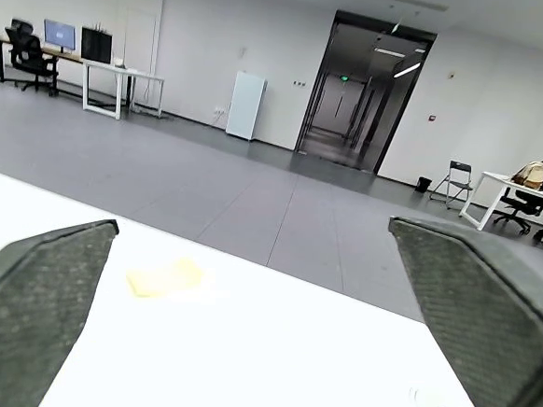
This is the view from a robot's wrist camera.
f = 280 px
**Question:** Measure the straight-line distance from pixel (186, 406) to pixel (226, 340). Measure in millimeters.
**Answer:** 79 mm

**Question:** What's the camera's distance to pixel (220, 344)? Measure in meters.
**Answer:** 0.296 m

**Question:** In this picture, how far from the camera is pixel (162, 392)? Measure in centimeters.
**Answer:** 23.5 cm

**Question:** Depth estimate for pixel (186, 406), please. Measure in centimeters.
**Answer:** 23.0 cm

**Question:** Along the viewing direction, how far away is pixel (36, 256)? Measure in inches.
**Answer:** 2.5 in

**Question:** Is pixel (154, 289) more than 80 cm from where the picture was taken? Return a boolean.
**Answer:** false

